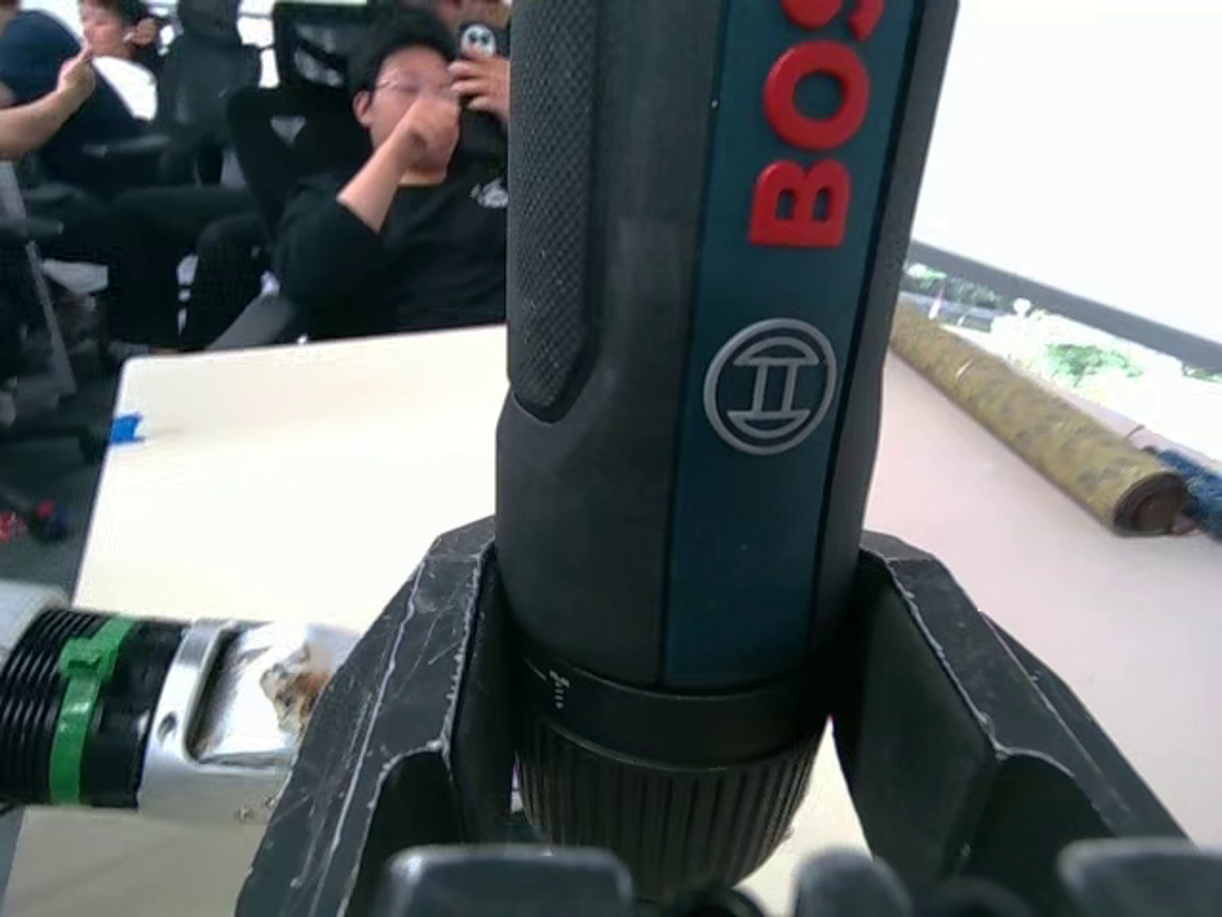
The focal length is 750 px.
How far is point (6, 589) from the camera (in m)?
0.206
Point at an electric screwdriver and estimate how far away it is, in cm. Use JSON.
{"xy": [718, 153], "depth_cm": 5.6}
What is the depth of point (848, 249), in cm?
6.0
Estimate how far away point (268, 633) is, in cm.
22.4
